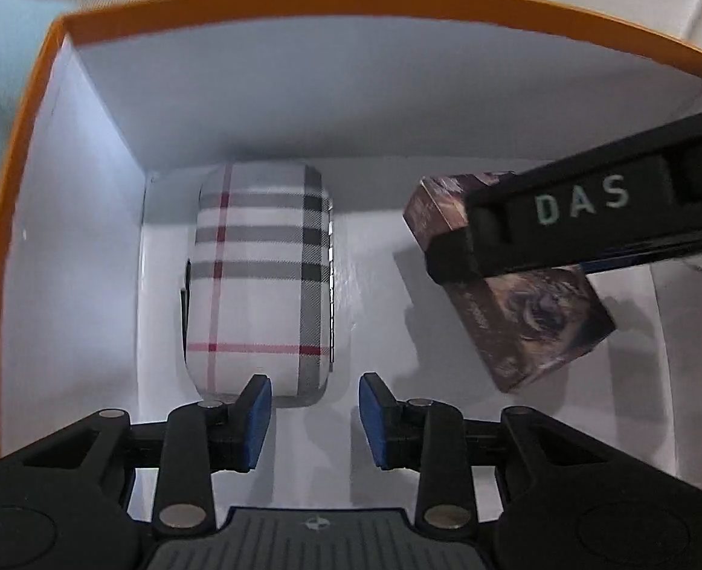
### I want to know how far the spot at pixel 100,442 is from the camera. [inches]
About 3.0 inches

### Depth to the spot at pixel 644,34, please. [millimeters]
About 128 millimeters

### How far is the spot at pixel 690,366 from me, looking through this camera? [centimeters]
About 18.4 centimeters

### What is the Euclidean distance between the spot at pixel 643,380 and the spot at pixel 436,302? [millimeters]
About 123 millimeters

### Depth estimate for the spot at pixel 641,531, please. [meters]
About 0.050 meters

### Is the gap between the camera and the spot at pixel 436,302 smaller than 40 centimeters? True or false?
True

